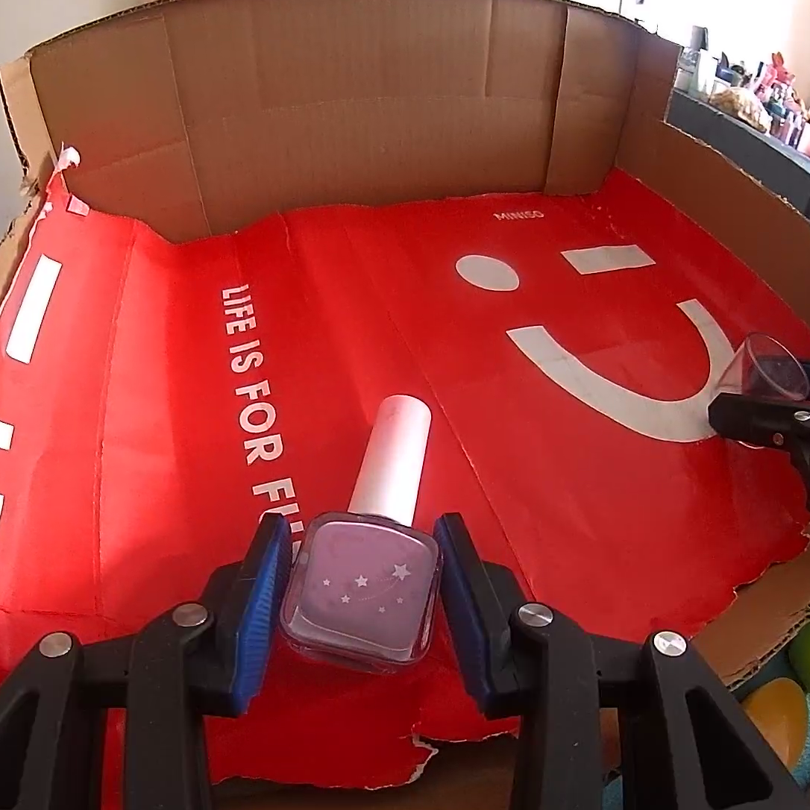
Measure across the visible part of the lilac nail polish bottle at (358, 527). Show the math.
Actual span ≈ 2.9 cm
Endpoints: (313, 520), (434, 539)
Span in the image = sqrt((434 - 313)^2 + (539 - 520)^2) = 122 px
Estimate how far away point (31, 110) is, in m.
0.13
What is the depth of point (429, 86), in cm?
19.7
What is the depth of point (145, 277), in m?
0.19
